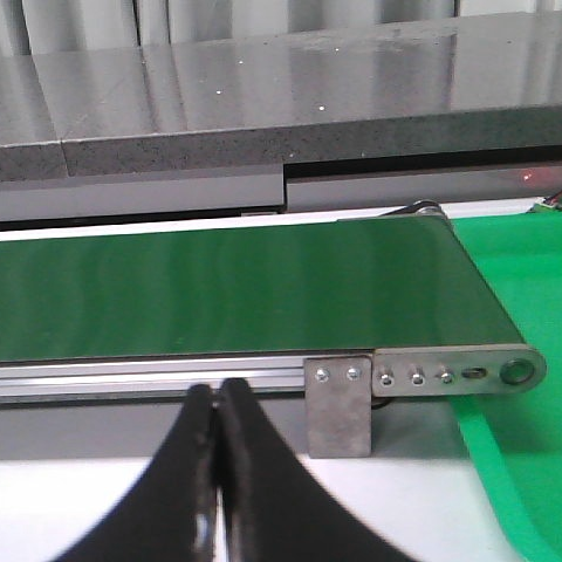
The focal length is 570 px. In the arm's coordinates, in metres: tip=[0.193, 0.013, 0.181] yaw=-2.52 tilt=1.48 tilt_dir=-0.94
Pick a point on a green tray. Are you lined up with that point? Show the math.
Green tray: pixel (527, 439)
Going straight down, the gripper lands: below the picture
Gap right in the picture ~ 0.145 m
Gap up in the picture ~ 0.153 m
Picture right, in the arm's axes = (cos(yaw), sin(yaw)) = (cos(-2.52), sin(-2.52)) = (-0.813, -0.582)
Picture up, in the arm's axes = (-sin(yaw), cos(yaw)) = (0.582, -0.813)
Move = gap right * picture right + gap up * picture up = 0.145 * (-0.813, -0.582) + 0.153 * (0.582, -0.813) = (-0.029, -0.209) m
Target = tip + move = (0.193, 0.013) + (-0.029, -0.209) = (0.164, -0.196) m
Distance to move = sqrt((-0.029)**2 + (-0.209)**2) = 0.211 m
Lined up (within 0.02 m)? 0.211 >= 0.02, so no
